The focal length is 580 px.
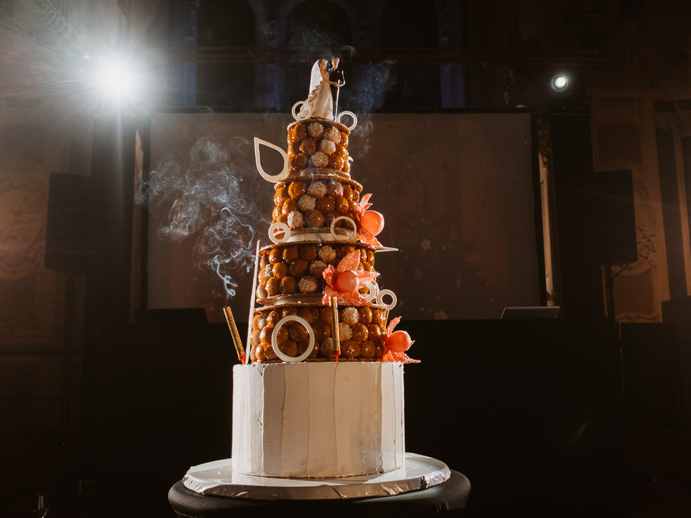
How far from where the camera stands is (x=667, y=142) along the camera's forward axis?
7081 millimetres

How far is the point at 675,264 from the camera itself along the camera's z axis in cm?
691

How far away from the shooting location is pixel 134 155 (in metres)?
4.80

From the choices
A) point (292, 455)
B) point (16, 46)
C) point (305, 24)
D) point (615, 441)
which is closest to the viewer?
point (292, 455)

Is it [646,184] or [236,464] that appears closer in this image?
[236,464]

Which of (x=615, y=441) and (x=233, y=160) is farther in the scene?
(x=233, y=160)

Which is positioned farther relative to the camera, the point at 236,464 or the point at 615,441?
the point at 615,441

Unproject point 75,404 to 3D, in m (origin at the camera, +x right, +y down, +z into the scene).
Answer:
(-2.60, 1.40, 5.64)

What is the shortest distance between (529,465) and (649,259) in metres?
4.80

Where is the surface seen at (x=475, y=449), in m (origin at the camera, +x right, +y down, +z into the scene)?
(0.68, 1.01, 3.08)

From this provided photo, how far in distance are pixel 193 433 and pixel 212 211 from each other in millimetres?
2847

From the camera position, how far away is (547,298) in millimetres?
5357

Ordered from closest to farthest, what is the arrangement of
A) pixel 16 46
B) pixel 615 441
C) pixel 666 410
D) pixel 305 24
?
pixel 615 441
pixel 16 46
pixel 666 410
pixel 305 24

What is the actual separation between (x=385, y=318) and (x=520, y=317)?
1.43m

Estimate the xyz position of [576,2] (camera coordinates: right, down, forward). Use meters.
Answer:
(2.71, -3.02, 6.81)

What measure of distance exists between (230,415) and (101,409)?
0.66m

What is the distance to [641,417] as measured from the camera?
617 cm

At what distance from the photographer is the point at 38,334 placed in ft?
18.5

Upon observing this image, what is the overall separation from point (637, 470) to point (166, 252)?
467cm

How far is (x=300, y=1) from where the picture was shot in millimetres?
9311

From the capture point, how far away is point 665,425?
20.4 feet

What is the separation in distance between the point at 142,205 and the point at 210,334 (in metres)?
2.43

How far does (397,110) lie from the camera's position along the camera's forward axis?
211 inches
